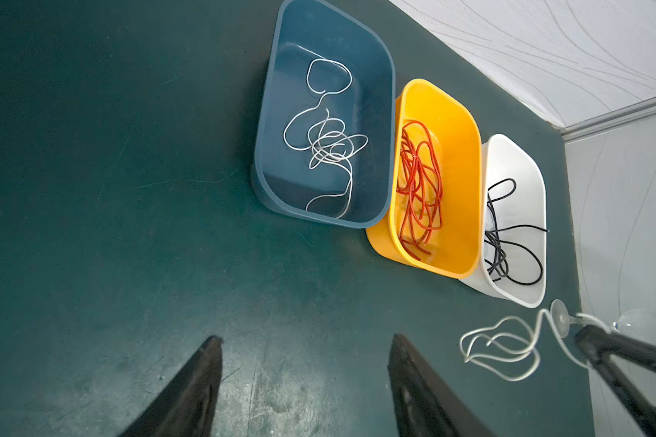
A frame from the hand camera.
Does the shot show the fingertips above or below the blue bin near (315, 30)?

below

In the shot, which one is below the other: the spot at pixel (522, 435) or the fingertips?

the spot at pixel (522, 435)

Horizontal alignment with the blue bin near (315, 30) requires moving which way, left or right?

right

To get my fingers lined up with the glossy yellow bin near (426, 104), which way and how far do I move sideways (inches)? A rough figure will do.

7 right

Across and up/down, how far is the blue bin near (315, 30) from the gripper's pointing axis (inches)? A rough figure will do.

1 right; 5 up

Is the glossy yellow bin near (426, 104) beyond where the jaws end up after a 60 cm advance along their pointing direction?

no

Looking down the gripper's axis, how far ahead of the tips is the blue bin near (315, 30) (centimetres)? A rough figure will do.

33

